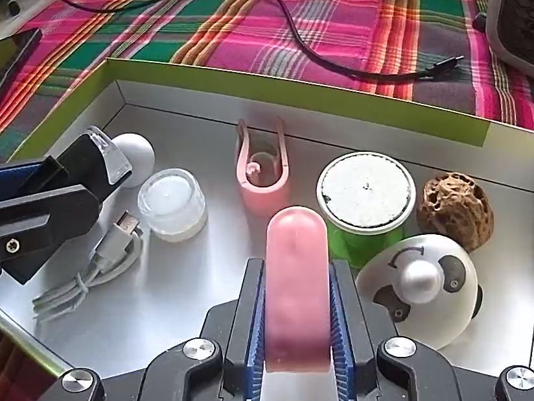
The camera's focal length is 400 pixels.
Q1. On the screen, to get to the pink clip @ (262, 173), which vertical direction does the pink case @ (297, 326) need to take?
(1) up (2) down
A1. 1

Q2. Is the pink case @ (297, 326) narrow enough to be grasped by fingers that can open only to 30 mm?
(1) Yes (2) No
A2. 1

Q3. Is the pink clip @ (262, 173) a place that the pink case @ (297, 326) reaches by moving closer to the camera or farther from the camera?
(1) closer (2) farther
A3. 2

